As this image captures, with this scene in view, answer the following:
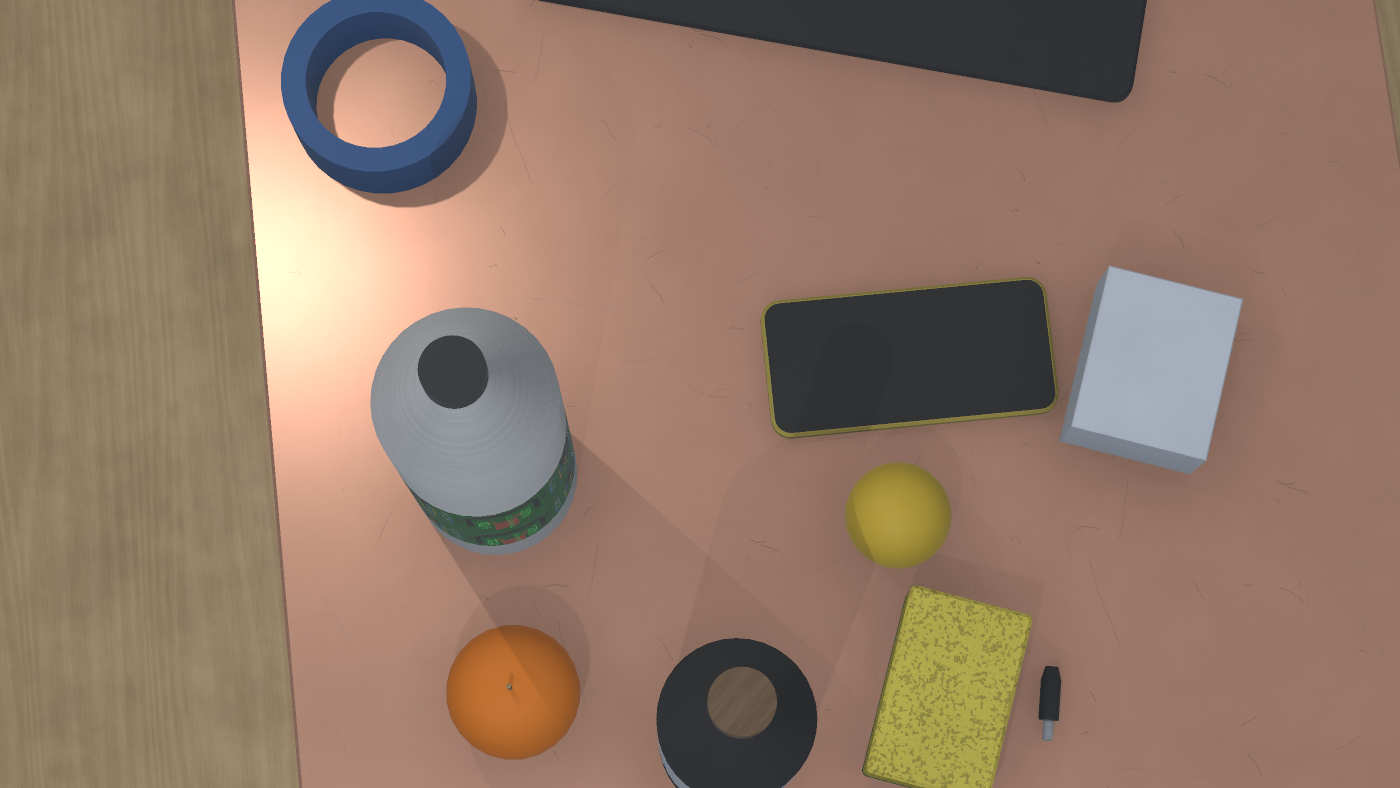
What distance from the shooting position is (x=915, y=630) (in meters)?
1.502

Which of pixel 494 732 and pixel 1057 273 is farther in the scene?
pixel 1057 273

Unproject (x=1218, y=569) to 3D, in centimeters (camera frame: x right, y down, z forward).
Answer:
(28.1, 9.5, 154.8)

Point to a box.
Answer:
(1151, 370)

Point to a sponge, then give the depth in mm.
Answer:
(947, 692), 1496 mm

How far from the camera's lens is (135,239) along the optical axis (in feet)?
7.323

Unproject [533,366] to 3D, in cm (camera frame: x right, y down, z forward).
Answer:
(-7.6, -1.3, 131.0)

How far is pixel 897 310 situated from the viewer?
1563 mm

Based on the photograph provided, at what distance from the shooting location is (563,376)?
1.564 m

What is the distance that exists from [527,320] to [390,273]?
80mm

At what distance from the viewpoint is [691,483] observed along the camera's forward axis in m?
1.554

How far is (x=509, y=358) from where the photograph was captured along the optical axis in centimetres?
129.4

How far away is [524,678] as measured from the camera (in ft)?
4.824

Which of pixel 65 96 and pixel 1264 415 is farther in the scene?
pixel 65 96

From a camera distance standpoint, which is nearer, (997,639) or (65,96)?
(997,639)

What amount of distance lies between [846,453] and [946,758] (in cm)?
17.8

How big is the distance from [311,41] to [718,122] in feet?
0.749

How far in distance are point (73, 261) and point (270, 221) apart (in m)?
0.698

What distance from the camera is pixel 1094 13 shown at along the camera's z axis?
1590 mm
